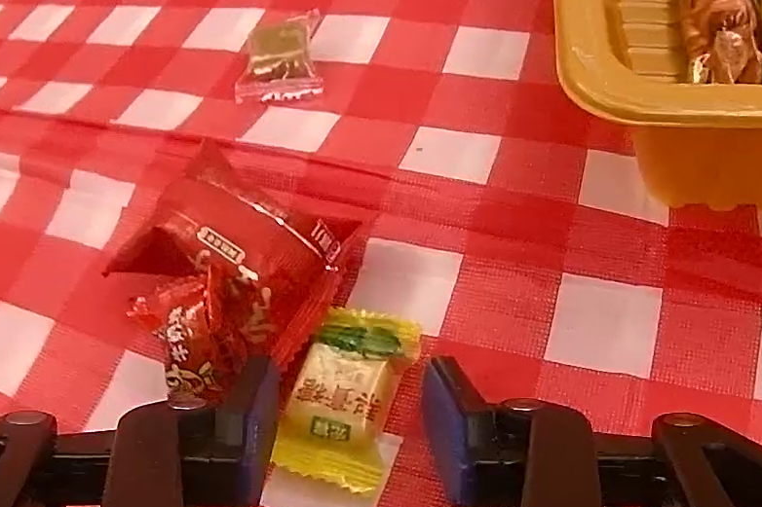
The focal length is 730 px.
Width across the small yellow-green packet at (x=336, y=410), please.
0.023 meters
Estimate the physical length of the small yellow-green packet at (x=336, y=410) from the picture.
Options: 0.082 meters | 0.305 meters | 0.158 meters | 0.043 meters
0.043 meters
